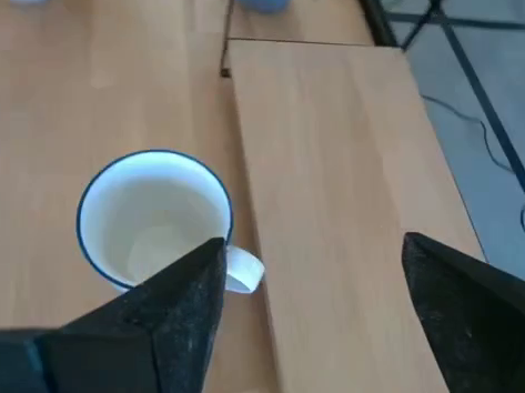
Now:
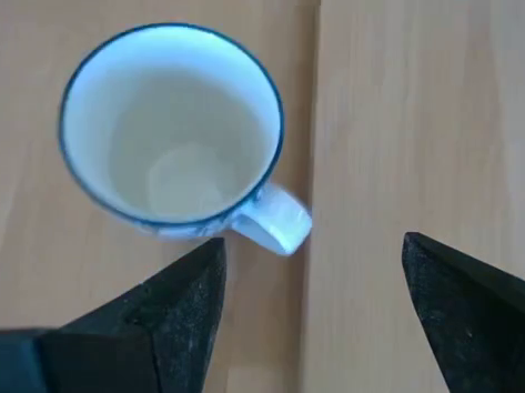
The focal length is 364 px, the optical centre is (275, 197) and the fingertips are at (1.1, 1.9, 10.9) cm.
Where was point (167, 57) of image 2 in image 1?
[152, 170]
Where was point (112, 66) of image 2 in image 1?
[116, 178]
